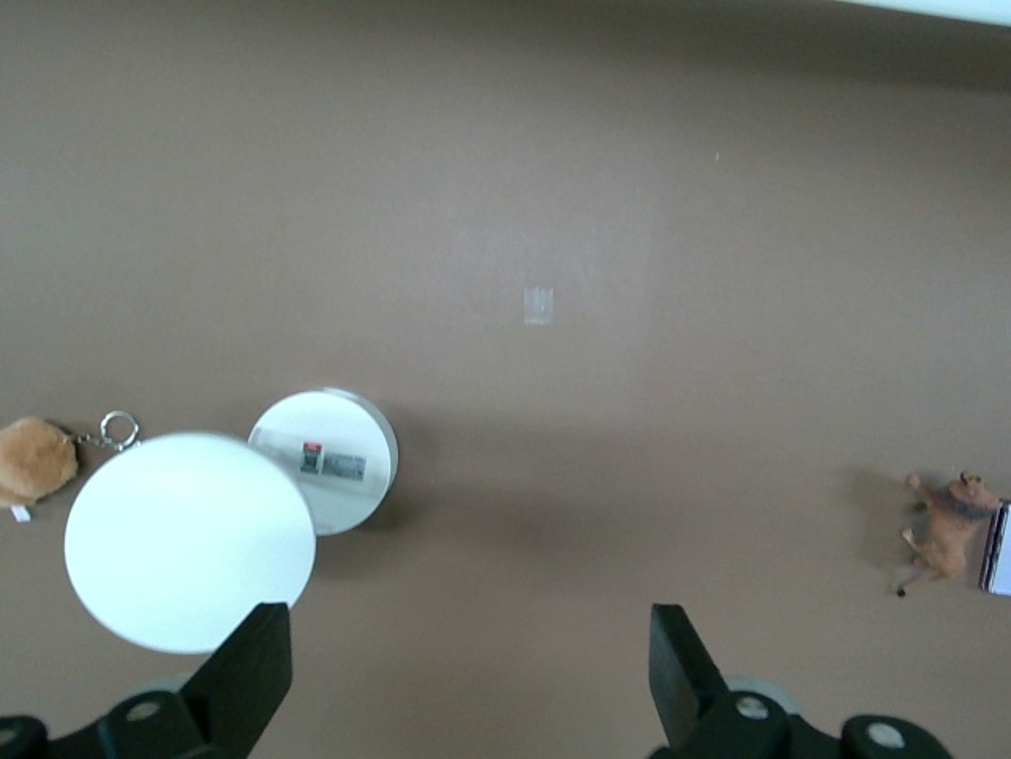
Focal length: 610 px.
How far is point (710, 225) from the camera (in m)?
0.52
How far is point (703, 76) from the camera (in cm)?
50.4
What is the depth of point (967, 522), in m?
0.49
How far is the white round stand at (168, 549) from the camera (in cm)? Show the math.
True size ≈ 11.7 cm
Opposite edges: (83, 600), (290, 479)
Size in the image = √((290 - 83)² + (600 - 479)²) = 240 px
Depth = focal length × true size / size in the image = 610 × 11.7 / 240 = 29.7 cm
